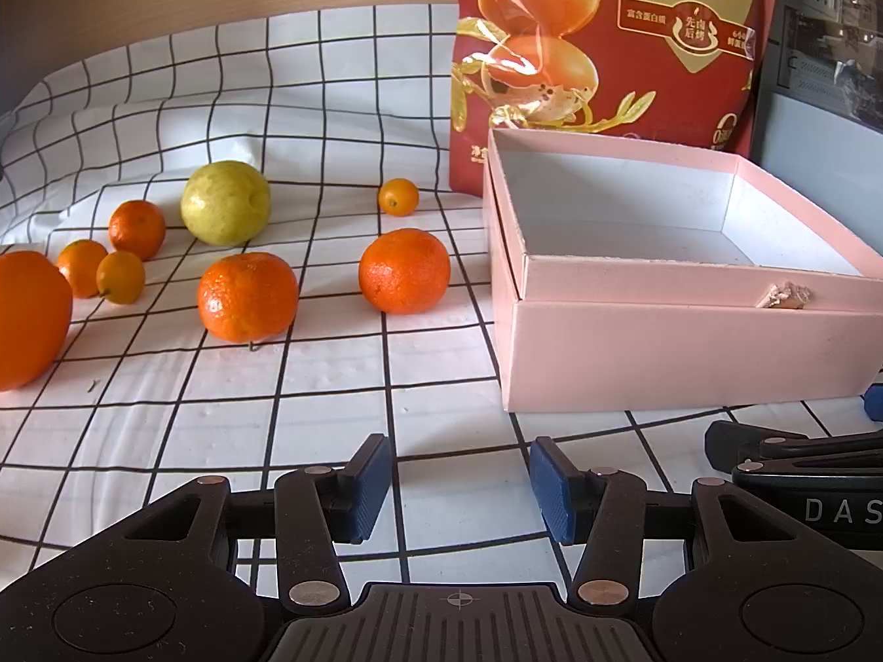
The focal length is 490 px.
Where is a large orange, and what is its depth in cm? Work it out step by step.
Pixel: (403, 271)
Edges: (359, 271), (450, 271)
Span in the image = 450 - 359 = 91 px
Actual span ≈ 4.5 cm
Distance = focal length · actual span / span in the image = 490 · 4.5 / 91 = 24.2 cm
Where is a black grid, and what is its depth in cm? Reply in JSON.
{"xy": [145, 404], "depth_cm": 19.0}
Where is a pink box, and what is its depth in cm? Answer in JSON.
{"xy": [633, 268], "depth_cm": 15.4}
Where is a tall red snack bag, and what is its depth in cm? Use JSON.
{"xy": [607, 17], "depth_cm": 28.2}
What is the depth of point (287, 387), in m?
0.20
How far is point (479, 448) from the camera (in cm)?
17.8
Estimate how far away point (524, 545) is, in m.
0.14
